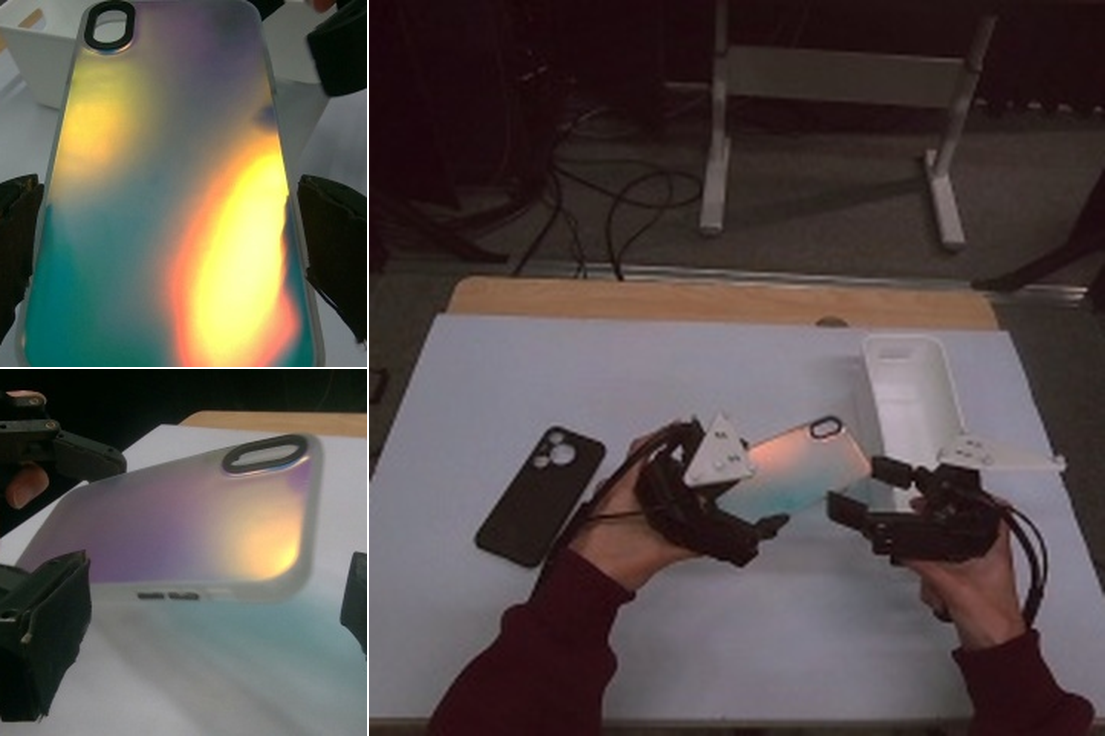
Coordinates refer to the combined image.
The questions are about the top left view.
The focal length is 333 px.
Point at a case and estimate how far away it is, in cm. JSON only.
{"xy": [172, 199], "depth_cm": 8.2}
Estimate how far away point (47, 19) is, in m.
0.340
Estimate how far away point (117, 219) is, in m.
0.080
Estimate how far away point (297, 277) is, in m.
0.076
